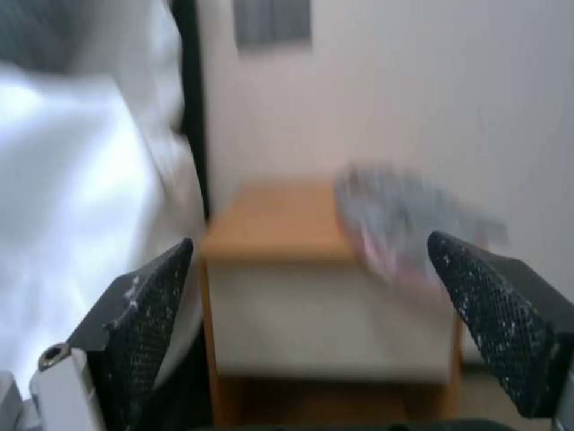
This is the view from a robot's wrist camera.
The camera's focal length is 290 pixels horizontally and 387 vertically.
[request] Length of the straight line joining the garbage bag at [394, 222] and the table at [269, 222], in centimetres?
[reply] 20.6 centimetres
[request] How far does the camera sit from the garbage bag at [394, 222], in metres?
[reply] 0.386 metres
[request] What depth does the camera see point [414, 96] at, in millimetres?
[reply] 685 millimetres
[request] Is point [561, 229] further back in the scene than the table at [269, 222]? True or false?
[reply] True
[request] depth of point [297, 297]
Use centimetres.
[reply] 44.9 centimetres
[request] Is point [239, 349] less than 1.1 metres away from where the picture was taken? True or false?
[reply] True
